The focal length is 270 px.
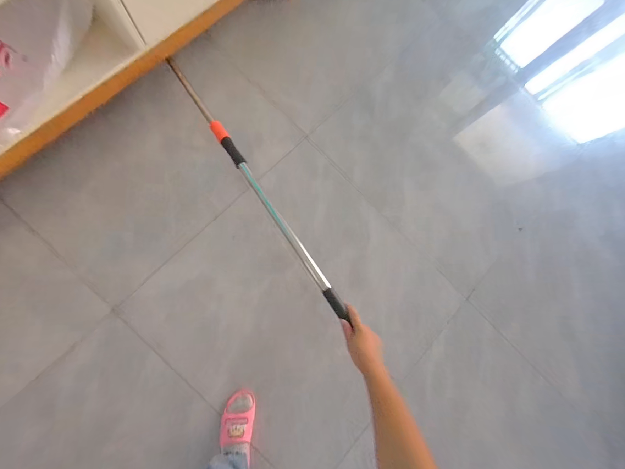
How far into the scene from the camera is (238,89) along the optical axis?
0.973 m

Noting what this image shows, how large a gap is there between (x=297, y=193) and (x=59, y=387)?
894mm

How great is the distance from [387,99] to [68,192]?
1.088 meters

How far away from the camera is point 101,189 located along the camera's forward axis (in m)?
0.818

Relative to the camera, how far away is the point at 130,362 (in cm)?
77.4

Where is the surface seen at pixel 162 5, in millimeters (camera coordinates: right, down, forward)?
(-375, -573, 671)

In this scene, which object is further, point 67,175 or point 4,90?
point 67,175

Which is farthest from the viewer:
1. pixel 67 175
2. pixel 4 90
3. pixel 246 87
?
pixel 246 87

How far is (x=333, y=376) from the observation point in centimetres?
84.6

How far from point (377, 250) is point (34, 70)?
1.028 metres

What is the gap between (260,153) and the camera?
0.932 meters

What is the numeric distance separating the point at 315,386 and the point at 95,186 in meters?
0.919

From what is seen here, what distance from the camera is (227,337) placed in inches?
32.14

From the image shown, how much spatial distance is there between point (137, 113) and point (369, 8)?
0.902 m

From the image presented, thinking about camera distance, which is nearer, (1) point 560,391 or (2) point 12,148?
(2) point 12,148

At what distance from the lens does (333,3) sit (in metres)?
0.996

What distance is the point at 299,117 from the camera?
3.144 feet

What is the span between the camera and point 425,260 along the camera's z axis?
3.064 feet

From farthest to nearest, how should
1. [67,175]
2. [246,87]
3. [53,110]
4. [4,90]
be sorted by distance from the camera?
[246,87] > [67,175] > [53,110] > [4,90]

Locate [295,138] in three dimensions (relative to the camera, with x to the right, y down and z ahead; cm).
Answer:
(-5.9, -33.7, 94.2)

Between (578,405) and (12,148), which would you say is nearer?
(12,148)

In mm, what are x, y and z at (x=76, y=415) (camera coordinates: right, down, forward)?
(-677, 521, 769)

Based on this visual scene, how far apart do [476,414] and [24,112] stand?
1.687 meters
